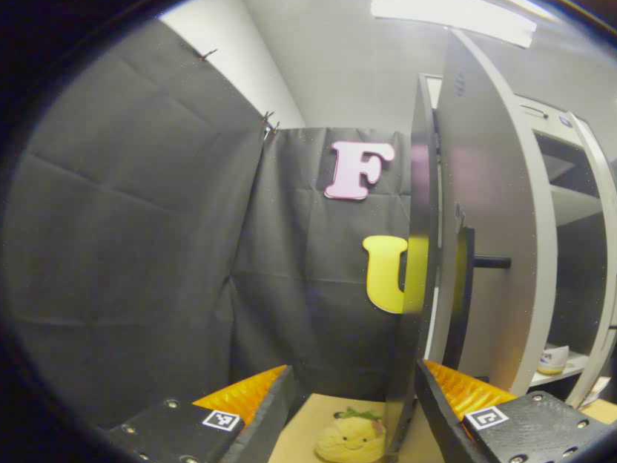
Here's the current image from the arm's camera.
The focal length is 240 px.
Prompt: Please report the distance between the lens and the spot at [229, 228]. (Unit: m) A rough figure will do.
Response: 0.98 m.

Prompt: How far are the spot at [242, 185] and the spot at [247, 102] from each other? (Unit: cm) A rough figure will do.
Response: 54 cm.

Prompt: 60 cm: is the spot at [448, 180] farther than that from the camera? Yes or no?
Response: No.

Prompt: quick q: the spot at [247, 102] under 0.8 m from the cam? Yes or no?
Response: No.

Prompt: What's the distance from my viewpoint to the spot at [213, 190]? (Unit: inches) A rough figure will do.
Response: 36 in.

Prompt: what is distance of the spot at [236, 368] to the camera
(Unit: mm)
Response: 808 mm.

